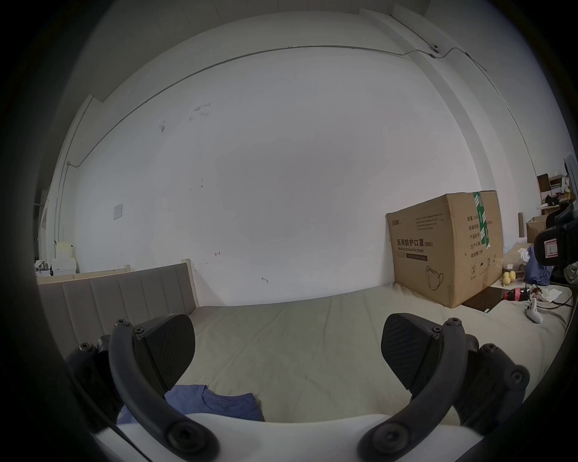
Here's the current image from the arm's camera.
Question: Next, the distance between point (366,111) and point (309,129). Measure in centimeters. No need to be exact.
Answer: about 56 cm

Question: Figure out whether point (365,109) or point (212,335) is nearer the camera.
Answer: point (212,335)

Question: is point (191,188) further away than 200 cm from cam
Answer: no

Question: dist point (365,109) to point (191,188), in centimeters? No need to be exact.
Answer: about 162 cm

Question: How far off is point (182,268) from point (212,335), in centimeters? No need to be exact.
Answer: about 62 cm

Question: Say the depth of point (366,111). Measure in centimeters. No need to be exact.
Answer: about 113 cm

